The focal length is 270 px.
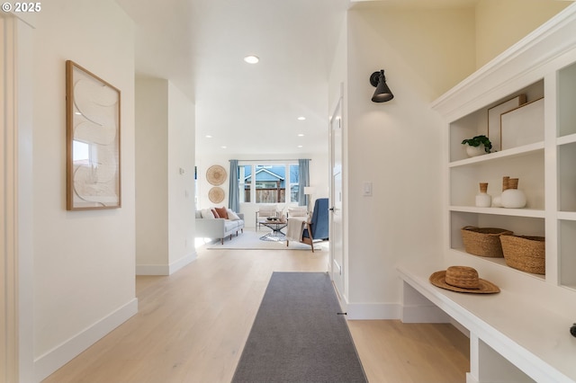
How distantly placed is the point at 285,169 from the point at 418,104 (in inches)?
287

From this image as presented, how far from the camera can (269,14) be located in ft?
7.34

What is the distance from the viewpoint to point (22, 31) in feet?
4.67

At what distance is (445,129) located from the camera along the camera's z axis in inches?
87.0

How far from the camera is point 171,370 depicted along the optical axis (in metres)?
1.57

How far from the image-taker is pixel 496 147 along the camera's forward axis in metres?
1.94

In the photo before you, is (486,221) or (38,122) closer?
(38,122)

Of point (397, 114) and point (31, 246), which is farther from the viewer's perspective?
point (397, 114)

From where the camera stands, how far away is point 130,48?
234 cm

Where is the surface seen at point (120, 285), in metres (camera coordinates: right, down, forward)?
(-1.38, 0.77, 2.18)

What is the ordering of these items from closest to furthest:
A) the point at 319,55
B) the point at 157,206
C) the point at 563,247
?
the point at 563,247 < the point at 319,55 < the point at 157,206

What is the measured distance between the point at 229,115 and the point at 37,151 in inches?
144

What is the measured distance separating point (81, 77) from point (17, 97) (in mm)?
498

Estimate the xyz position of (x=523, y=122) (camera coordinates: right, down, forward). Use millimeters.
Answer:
(1491, -436, 1681)

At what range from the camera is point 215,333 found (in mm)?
2021

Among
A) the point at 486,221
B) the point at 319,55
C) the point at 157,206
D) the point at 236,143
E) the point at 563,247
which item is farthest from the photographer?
the point at 236,143

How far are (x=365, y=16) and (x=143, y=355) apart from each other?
3065mm

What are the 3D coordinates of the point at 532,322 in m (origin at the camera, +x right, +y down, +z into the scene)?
(1.13, 0.61, 1.23)

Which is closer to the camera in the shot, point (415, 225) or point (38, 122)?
point (38, 122)

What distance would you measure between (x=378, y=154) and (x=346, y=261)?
0.98m

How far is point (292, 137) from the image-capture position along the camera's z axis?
264 inches

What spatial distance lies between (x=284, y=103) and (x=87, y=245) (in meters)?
3.32

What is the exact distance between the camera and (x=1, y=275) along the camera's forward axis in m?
1.38
